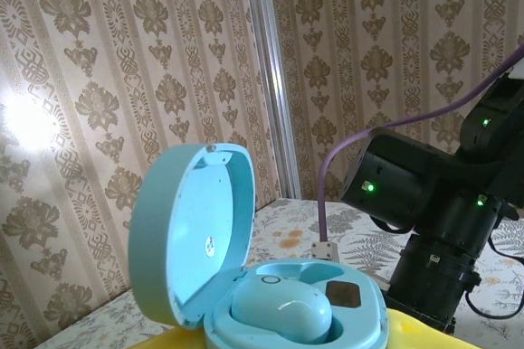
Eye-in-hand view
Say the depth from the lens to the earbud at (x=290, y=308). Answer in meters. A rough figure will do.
0.07 m
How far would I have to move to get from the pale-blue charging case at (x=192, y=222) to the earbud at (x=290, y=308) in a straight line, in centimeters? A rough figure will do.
3 cm
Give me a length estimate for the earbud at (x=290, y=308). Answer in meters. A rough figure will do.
0.02 m
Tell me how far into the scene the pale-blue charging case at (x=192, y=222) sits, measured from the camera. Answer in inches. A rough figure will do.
3 in
